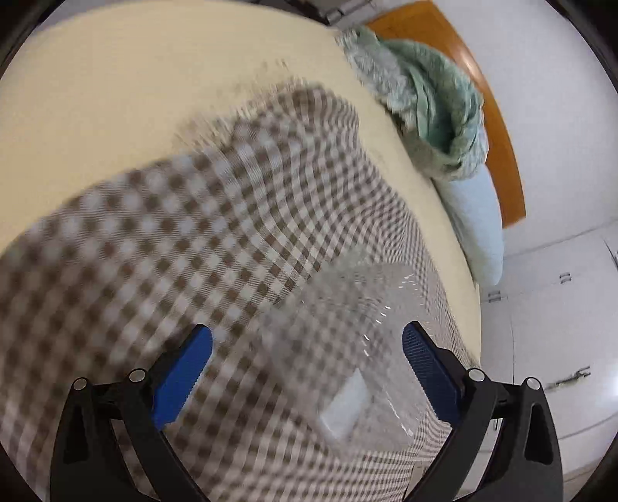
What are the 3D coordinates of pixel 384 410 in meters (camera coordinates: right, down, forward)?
(0.078, 0.151, 0.194)

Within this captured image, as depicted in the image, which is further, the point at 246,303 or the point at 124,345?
the point at 246,303

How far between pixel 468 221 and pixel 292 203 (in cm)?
103.5

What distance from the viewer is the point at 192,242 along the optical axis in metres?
0.10

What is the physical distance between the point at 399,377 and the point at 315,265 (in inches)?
6.86

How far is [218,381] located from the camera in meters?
0.10

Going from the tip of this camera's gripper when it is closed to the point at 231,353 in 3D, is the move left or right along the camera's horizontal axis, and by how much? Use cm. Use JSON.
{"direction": "left", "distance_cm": 3.6}

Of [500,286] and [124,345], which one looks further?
[500,286]

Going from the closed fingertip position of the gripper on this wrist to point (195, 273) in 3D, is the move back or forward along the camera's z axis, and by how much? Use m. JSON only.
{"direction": "back", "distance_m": 0.027}

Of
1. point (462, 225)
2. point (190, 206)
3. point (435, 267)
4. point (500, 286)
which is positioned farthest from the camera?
point (500, 286)

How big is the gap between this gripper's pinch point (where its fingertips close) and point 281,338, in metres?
0.02

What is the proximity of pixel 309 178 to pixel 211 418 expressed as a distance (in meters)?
0.16

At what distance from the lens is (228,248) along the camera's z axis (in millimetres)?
117

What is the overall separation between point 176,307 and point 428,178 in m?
0.91

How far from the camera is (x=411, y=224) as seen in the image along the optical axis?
0.38 meters

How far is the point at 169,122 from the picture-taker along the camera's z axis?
106mm

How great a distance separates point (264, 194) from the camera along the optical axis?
0.13 meters

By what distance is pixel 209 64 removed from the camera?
0.434ft

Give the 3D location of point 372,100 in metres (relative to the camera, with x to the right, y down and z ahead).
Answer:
(0.167, -0.401, 0.491)

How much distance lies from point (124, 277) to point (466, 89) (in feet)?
2.63

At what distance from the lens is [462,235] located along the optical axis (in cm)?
93.9

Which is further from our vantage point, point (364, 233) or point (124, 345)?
point (364, 233)

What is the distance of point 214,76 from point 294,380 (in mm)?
224

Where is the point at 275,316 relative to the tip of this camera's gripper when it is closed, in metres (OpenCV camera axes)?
(-0.017, -0.002, 0.000)

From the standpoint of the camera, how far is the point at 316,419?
132 millimetres

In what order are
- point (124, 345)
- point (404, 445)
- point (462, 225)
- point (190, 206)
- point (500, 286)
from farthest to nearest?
1. point (500, 286)
2. point (462, 225)
3. point (404, 445)
4. point (190, 206)
5. point (124, 345)

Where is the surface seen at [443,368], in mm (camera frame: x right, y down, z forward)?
(50, 40, 70)
